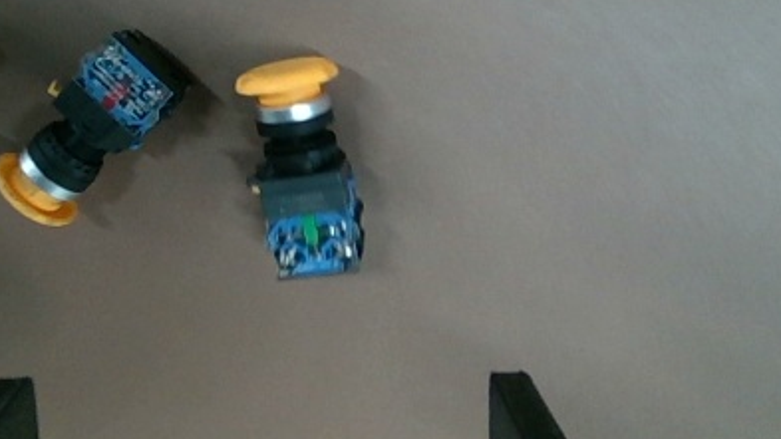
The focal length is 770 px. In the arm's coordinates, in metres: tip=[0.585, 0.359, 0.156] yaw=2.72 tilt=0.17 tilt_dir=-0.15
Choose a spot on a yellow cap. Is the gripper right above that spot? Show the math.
Yellow cap: pixel (281, 84)
Where the gripper would land: (337, 214)
Gap right in the picture ~ -0.020 m
Gap up in the picture ~ 0.049 m
Picture right, in the arm's axes = (cos(yaw), sin(yaw)) = (cos(2.72), sin(2.72)) = (-0.912, 0.409)
Picture up, in the arm's axes = (-sin(yaw), cos(yaw)) = (-0.409, -0.912)
Move = gap right * picture right + gap up * picture up = -0.020 * (-0.912, 0.409) + 0.049 * (-0.409, -0.912) = (-0.002, -0.053) m
New position = tip + move = (0.585, 0.359) + (-0.002, -0.053) = (0.583, 0.306) m
Length of the move = sqrt((-0.002)**2 + (-0.053)**2) = 0.053 m
Lined up (within 0.02 m)? 0.053 >= 0.02, so no
